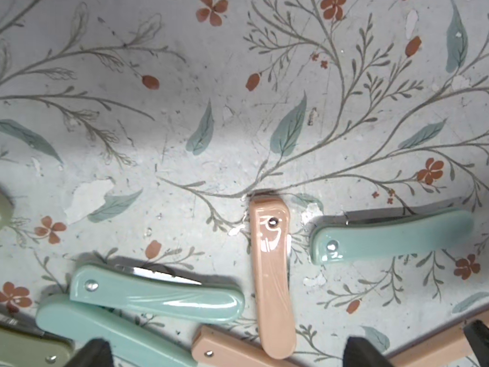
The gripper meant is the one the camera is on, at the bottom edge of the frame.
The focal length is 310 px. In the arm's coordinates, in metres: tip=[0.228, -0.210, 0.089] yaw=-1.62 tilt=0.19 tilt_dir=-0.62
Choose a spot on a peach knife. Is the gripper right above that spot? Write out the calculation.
Peach knife: at (257, 366)
Where the gripper would land: (219, 224)
Error right in the picture ≈ 0.023 m
Error up in the picture ≈ -0.092 m
Picture right, in the arm's axes = (cos(yaw), sin(yaw)) = (cos(-1.62), sin(-1.62)) = (-0.049, -0.999)
Picture up, in the arm's axes = (-sin(yaw), cos(yaw)) = (0.999, -0.049)
Move = error right × picture right + error up × picture up = 0.023 × (-0.049, -0.999) + (-0.092) × (0.999, -0.049) = (-0.093, -0.018) m
Goal = tip + move = (0.228, -0.210) + (-0.093, -0.018) = (0.135, -0.228) m
Length of the move = √((-0.093)² + (-0.018)²) = 0.095 m
Lined up (within 0.02 m)? 0.095 ≥ 0.02, so no
